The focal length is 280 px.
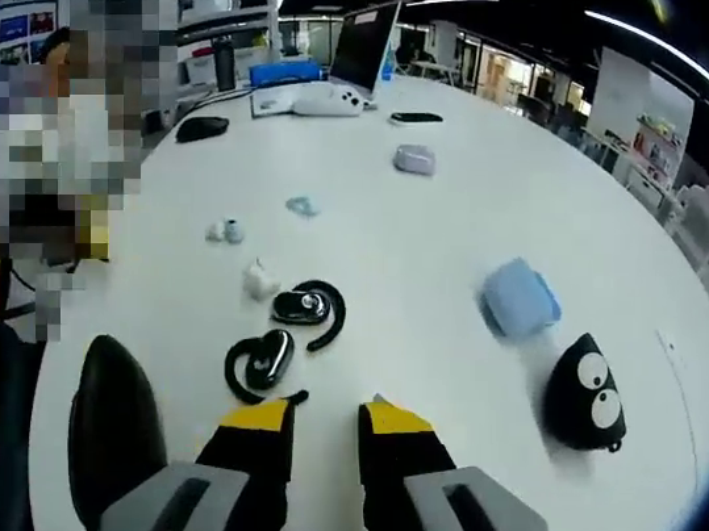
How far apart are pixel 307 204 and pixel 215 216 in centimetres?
8.6

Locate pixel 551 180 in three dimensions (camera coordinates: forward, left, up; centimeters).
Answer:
(37.0, -33.9, 14.4)

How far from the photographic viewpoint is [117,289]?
158mm

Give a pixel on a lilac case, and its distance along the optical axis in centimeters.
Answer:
[413,159], 29.2 centimeters

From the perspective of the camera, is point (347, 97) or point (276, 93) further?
point (276, 93)

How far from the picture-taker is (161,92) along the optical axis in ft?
4.369

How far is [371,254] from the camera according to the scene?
203 millimetres

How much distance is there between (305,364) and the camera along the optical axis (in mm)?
139

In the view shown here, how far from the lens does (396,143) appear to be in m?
0.375

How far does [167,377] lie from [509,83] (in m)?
6.151

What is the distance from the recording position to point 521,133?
1.942 ft

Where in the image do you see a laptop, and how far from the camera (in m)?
(368, 45), 0.479 m

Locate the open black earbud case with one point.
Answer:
(115, 433)

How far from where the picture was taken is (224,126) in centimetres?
39.3

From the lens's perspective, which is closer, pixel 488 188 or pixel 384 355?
pixel 384 355

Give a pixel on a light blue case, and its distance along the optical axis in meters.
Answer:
(521, 297), 0.150 meters

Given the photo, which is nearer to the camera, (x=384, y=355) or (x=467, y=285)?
(x=384, y=355)

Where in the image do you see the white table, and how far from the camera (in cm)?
(446, 242), 22.0 cm

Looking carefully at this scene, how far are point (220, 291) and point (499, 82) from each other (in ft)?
20.128

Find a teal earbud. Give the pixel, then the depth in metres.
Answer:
(301, 207), 0.234 metres

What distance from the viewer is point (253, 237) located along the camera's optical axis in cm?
20.8

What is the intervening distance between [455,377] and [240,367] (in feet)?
0.387

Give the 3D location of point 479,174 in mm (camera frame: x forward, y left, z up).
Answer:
(329, -168, 121)
